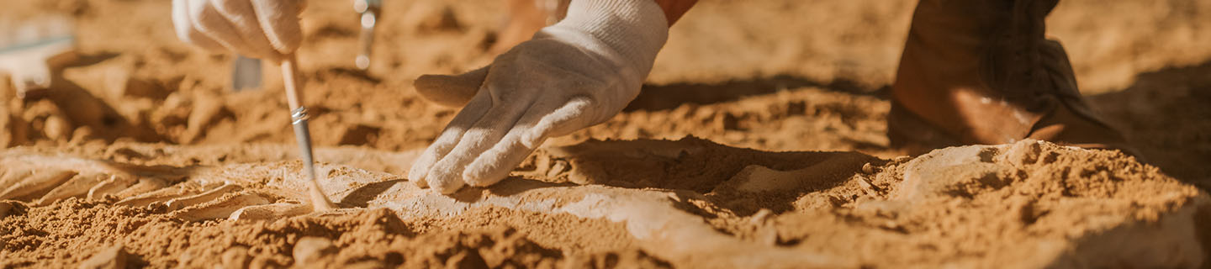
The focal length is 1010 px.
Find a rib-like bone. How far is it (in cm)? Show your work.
Position in the image: (220, 208)
Edges: (175, 216), (267, 199)
Size in pixels = sqrt((267 - 175)^2 + (216 - 199)^2) = 94 px
Real size ≈ 7.0 cm
Distance from the camera = focal length * real size / size in pixels = 1010 * 7.0 / 94 = 75.2 cm
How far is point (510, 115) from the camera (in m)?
0.776
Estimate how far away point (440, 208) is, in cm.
73.5
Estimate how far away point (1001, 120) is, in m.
0.966
